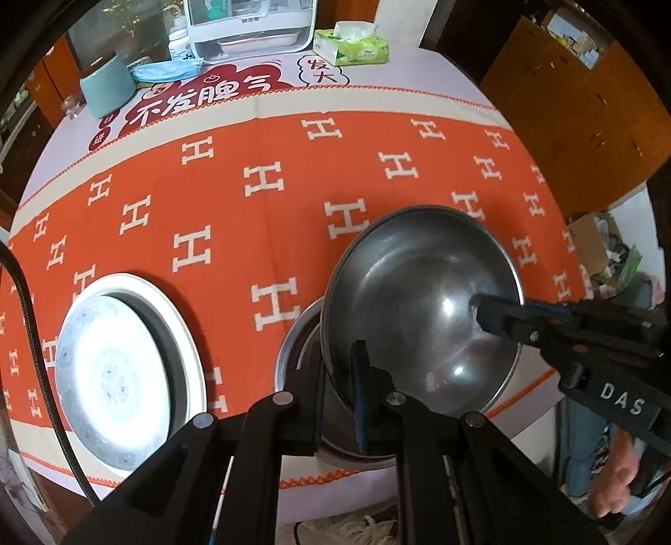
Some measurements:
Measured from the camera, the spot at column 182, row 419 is 7.2 in away.
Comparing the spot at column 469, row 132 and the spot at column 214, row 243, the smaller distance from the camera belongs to the spot at column 214, row 243.
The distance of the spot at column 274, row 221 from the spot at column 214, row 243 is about 2.7 in.
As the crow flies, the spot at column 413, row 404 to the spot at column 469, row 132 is 18.8 in.
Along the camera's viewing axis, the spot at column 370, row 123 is 12.8 in out.
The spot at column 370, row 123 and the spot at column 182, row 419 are 17.1 in apart.
